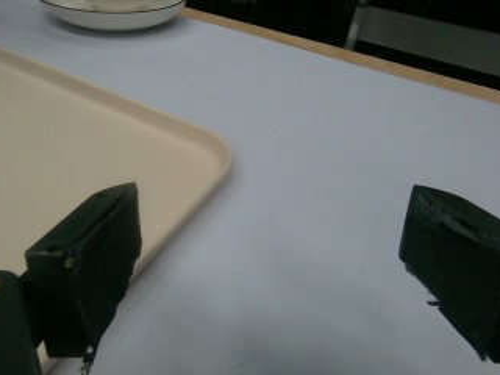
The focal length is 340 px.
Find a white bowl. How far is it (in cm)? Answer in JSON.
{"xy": [100, 19], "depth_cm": 36.6}
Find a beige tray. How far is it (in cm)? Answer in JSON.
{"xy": [24, 139], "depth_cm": 23.8}
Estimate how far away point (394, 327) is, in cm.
16.1
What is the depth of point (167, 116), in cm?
25.1
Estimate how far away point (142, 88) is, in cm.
30.9
